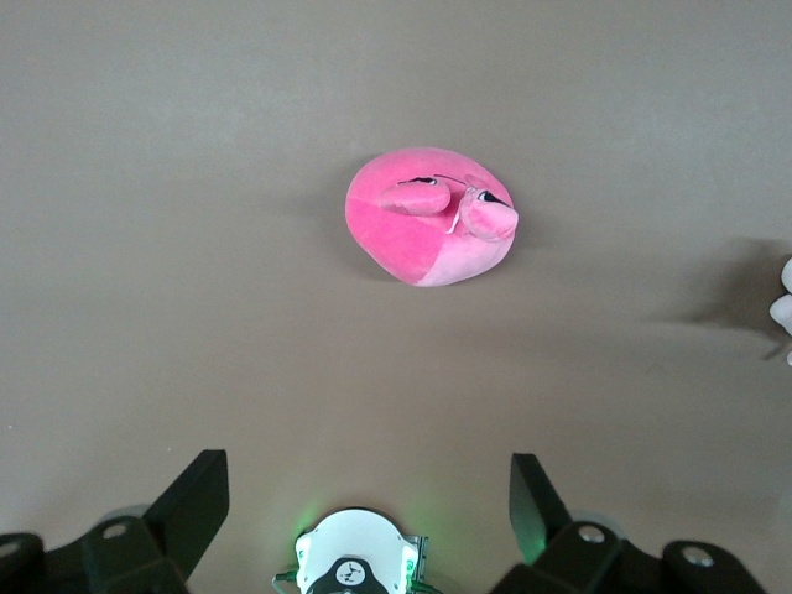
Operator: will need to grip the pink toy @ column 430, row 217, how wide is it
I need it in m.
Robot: 0.170 metres
